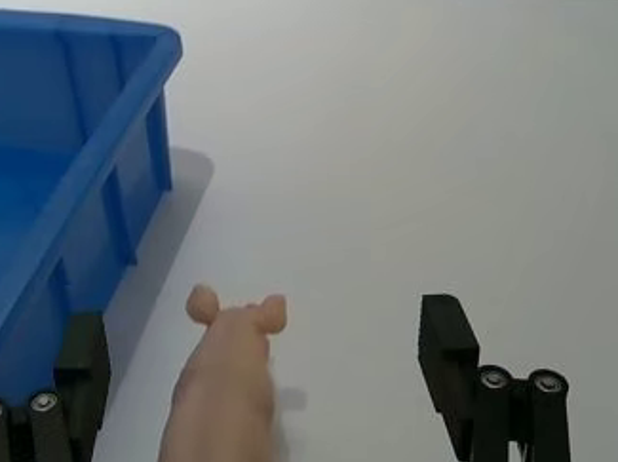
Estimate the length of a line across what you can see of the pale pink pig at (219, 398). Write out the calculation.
Actual span ~ 2.8 cm
Endpoints: (173, 390), (274, 409)
Apparent span = sqrt((274 - 173)**2 + (409 - 390)**2) = 103 px
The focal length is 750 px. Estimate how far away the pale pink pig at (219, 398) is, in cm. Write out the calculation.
Depth = focal length * actual span / apparent span = 750 * 2.8 / 103 = 20.4 cm
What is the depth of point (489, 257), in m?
0.307
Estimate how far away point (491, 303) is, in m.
0.288
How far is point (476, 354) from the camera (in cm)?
15.9
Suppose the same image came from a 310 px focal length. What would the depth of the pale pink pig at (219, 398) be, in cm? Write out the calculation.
Depth = focal length * actual span / apparent span = 310 * 2.8 / 103 = 8.4 cm
